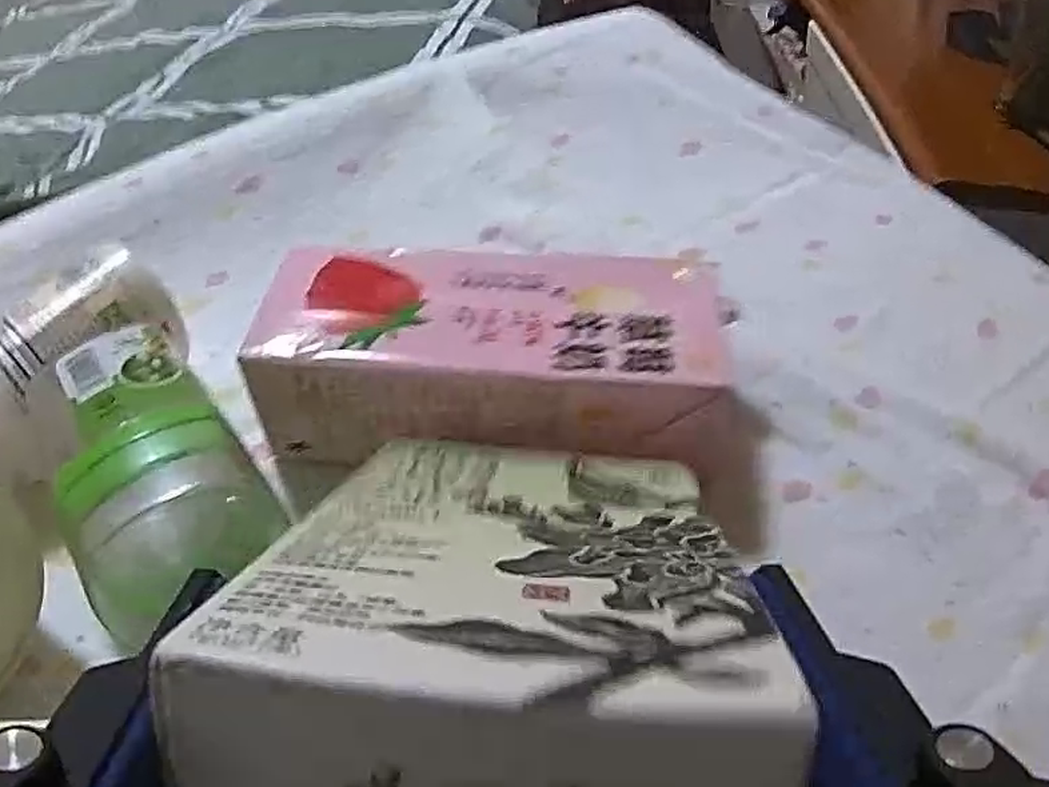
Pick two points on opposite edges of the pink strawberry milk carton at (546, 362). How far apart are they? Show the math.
True size ≈ 11.9 cm
Edge pixels: (242, 348), (731, 372)
Size in the image = √((731 - 242)² + (372 - 348)²) = 490 px
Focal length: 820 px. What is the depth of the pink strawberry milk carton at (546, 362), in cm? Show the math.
Distance from the camera = focal length · true size / size in the image = 820 · 11.9 / 490 = 19.9 cm
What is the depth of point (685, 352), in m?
0.193
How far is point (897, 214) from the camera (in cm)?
30.3
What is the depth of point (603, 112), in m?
0.347
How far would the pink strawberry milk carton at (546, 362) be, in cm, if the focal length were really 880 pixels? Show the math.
Distance from the camera = focal length · true size / size in the image = 880 · 11.9 / 490 = 21.4 cm
